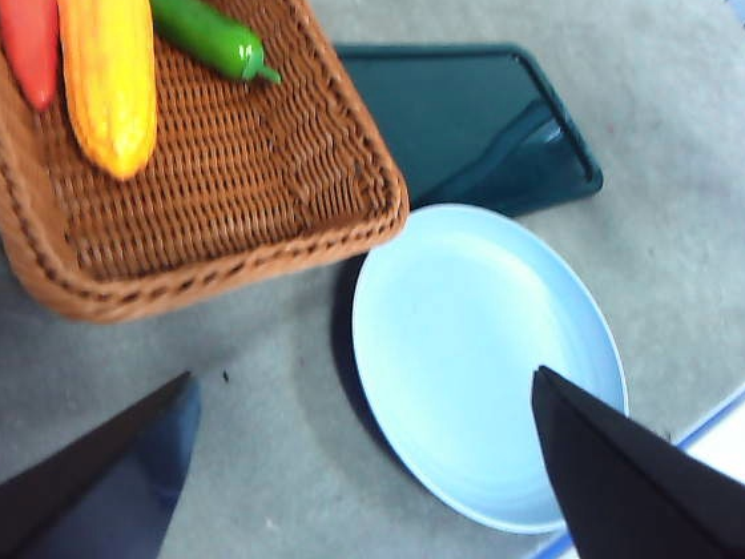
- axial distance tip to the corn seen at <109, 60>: 21cm.
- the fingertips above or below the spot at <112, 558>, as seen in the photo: Above.
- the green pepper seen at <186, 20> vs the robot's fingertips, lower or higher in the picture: Higher.
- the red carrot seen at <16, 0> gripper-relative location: Left 18cm; up 8cm; forward 22cm.
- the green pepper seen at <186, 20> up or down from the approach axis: Up.
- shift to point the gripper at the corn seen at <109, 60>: Left 13cm; up 5cm.
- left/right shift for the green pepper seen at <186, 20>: Left 11cm.
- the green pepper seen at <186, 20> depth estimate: 36cm.
